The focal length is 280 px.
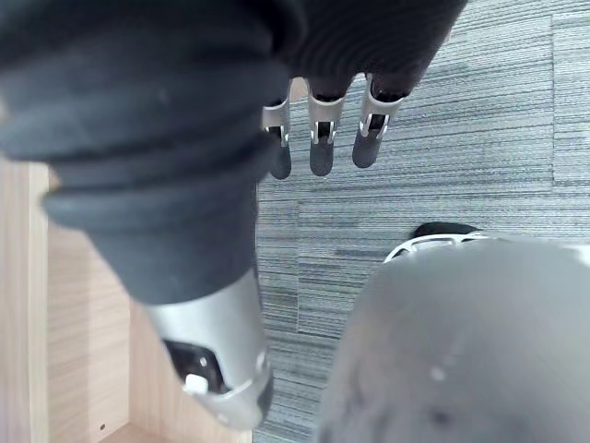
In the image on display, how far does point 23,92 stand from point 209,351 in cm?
5.4

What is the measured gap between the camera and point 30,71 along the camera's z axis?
37 millimetres

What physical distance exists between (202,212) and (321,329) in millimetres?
663

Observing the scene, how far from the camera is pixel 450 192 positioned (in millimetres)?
556

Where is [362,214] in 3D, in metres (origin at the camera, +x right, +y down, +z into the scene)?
(0.170, -0.040, 0.624)

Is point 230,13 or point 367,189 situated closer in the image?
point 230,13

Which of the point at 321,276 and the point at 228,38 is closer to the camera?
the point at 228,38

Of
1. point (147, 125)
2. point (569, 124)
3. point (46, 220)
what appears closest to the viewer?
point (147, 125)

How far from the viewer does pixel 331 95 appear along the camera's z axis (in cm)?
13.4

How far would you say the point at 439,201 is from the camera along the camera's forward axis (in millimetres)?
564

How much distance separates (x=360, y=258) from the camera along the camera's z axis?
0.626 metres

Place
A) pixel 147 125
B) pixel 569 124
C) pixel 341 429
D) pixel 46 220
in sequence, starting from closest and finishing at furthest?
pixel 147 125, pixel 341 429, pixel 46 220, pixel 569 124

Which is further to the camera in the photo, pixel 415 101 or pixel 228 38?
pixel 415 101

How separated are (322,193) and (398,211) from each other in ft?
0.575

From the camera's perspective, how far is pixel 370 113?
0.142m

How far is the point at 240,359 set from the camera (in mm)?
66

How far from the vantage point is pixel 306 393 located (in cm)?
67.5

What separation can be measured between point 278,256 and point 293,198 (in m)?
0.148

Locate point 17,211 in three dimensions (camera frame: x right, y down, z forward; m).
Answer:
(-0.301, -0.023, 0.310)

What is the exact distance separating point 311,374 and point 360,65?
71.2cm

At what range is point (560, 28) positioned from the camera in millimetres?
480

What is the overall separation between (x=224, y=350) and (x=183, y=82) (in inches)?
2.05

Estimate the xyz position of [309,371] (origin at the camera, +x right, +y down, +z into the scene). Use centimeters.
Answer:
(5.5, 33.4, 67.3)
